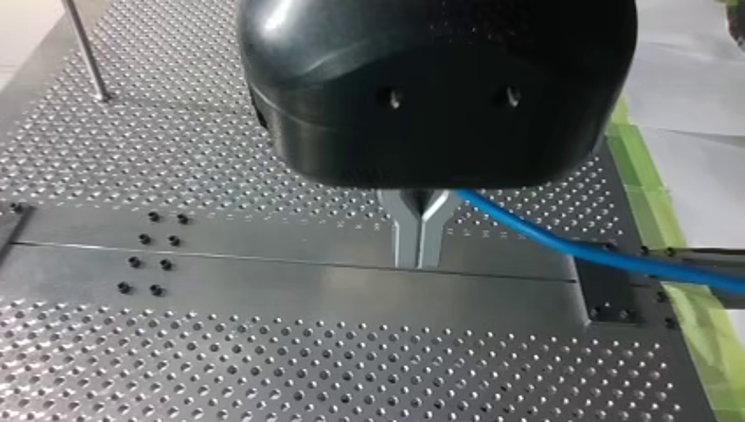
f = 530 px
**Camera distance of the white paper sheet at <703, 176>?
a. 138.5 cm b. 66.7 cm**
b

